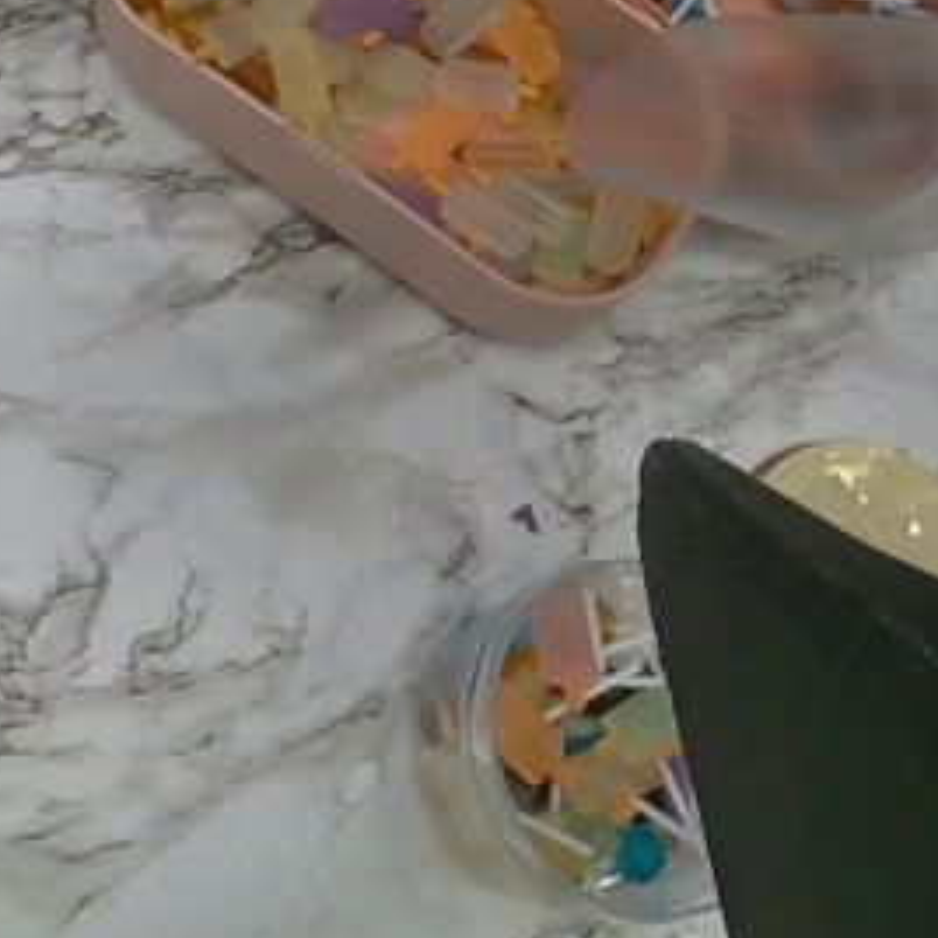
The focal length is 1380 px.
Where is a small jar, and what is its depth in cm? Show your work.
Position in the image: (617, 855)
Edges: (510, 600), (583, 906)
Size in pixels = sqrt((583 - 510)^2 + (906 - 600)^2) = 315 px
Physical size: about 8.0 cm
Depth = focal length * physical size / size in pixels = 1380 * 8.0 / 315 = 35.0 cm
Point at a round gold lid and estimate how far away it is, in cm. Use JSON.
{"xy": [859, 488], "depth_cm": 40.4}
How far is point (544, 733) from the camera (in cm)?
35.2
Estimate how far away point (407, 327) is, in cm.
41.0
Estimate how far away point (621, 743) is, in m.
0.351
